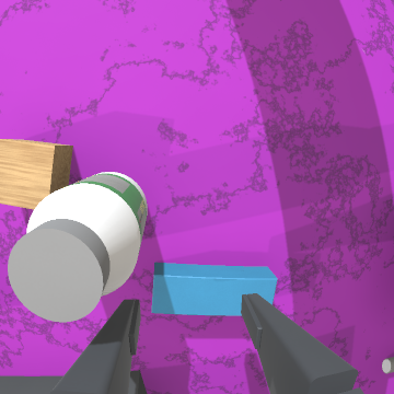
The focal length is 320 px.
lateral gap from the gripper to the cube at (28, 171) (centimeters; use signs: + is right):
-8.4
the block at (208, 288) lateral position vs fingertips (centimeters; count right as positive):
1.2
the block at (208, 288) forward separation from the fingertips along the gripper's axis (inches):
1.0
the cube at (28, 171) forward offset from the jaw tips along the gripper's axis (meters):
0.015
